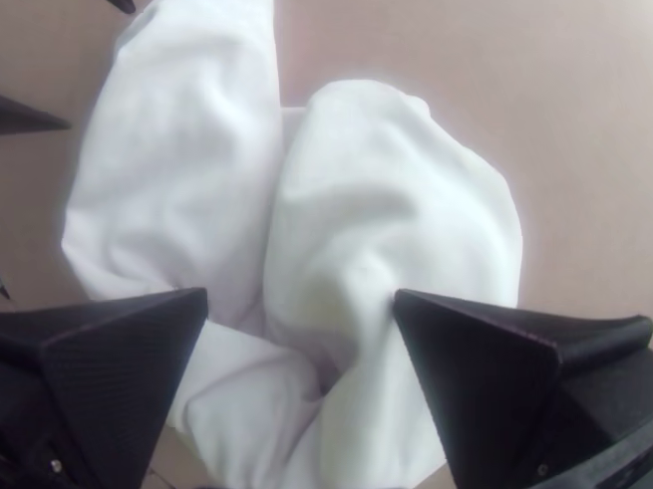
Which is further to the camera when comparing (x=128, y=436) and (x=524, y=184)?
(x=524, y=184)

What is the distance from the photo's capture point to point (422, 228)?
5.03 inches

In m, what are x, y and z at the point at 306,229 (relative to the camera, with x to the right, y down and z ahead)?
(-0.008, -0.006, 0.132)

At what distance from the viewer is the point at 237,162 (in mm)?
140

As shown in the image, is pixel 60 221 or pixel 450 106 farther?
pixel 60 221

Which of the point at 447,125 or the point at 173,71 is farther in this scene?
the point at 447,125

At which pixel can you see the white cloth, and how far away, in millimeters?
(393, 210), 127 millimeters

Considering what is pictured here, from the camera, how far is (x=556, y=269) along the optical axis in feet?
0.63

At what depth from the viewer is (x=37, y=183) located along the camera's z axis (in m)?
0.22

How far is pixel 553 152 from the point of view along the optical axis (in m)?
0.17

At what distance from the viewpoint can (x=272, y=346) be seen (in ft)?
0.48

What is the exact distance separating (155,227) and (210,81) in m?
0.07

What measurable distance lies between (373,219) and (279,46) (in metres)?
0.13

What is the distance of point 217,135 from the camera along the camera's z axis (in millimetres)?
137

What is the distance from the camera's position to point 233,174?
141mm

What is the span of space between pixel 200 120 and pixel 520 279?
0.20 meters

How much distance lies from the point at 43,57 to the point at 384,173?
314mm

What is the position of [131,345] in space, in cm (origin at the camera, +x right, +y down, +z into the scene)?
(-4.4, 2.4, 6.7)
